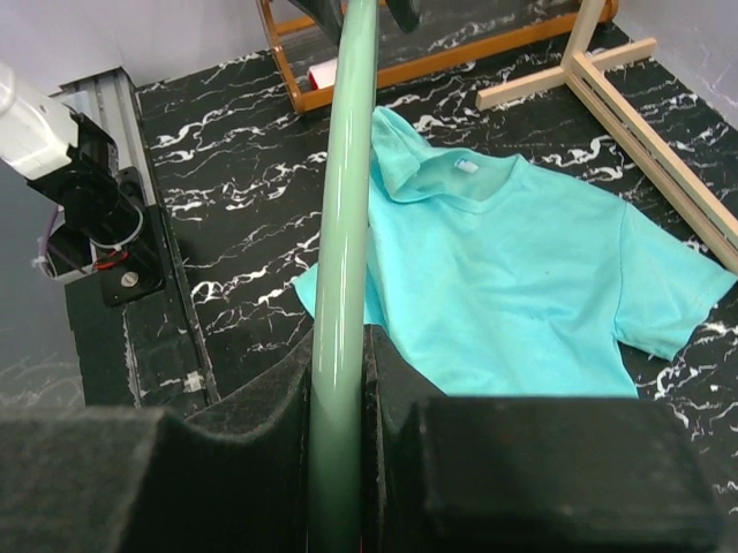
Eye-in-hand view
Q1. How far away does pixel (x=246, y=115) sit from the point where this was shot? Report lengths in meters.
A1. Approximately 0.638 meters.

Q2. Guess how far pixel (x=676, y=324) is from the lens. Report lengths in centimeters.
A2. That's 43.5 centimeters.

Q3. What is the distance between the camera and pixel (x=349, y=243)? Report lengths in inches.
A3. Estimated at 4.3 inches.

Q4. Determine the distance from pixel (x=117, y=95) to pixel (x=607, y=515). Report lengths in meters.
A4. ~0.817 meters

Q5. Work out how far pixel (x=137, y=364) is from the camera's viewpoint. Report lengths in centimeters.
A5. Somewhere near 47.9 centimeters.

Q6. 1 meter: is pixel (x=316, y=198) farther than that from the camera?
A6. No

